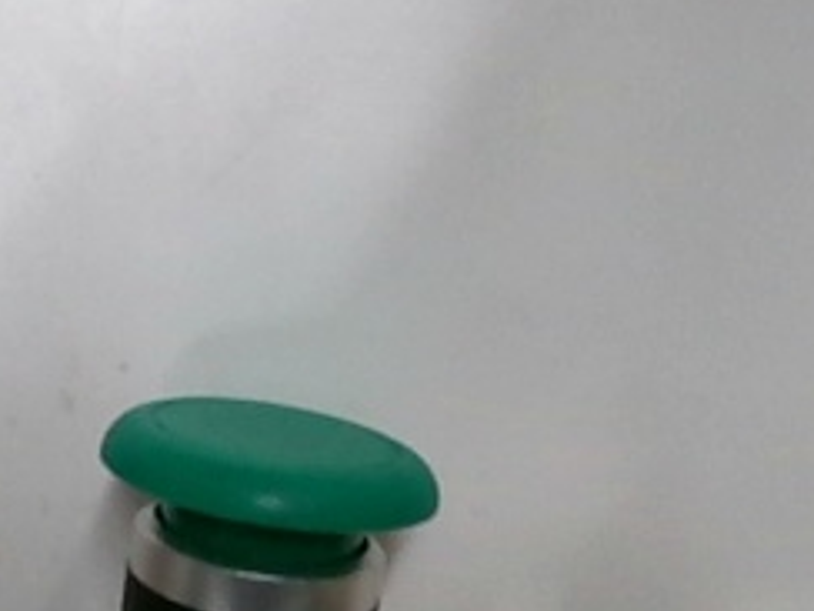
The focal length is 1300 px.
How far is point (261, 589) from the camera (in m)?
0.137
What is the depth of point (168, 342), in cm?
16.6
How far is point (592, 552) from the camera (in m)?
0.170
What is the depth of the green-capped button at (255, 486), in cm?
14.4
